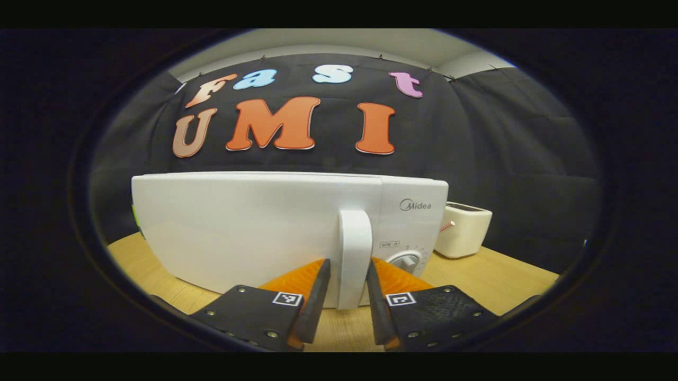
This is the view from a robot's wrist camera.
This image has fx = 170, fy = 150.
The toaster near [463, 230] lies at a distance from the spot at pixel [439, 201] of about 27 cm.
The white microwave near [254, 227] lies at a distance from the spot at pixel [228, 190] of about 4 cm.
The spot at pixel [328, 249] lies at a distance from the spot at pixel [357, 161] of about 42 cm.
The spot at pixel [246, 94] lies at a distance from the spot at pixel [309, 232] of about 81 cm.
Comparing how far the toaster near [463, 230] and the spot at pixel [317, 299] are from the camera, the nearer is the spot at pixel [317, 299].
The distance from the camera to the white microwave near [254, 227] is 12 cm.
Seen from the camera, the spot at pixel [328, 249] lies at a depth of 13 cm.
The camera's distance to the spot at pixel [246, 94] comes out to 56 cm.
